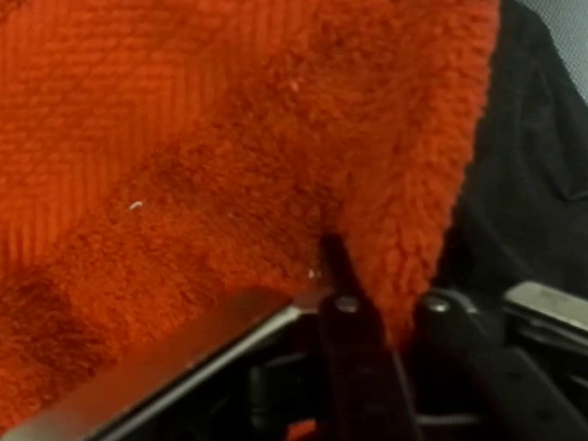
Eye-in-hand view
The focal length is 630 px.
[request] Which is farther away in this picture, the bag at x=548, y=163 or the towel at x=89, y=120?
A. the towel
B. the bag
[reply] B. the bag
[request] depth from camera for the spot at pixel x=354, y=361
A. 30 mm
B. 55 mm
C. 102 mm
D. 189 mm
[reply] C. 102 mm
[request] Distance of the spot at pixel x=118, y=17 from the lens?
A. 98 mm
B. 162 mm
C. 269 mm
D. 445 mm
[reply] B. 162 mm
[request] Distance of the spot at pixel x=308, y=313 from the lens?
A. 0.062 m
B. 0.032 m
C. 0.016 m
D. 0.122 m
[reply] D. 0.122 m
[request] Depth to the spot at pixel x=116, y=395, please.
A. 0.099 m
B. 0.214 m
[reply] A. 0.099 m
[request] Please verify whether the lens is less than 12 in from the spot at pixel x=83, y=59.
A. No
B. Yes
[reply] B. Yes
